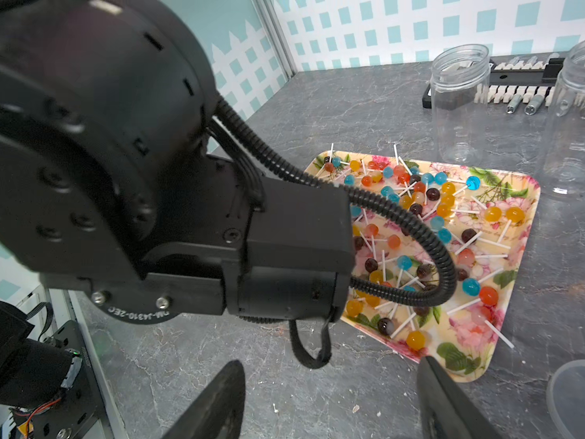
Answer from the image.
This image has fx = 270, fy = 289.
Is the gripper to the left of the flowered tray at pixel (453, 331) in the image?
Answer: Yes
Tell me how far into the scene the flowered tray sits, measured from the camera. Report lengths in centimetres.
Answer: Approx. 22.4 centimetres
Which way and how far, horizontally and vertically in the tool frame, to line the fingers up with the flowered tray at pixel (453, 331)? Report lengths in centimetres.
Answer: Right 10.5 centimetres and down 8.4 centimetres
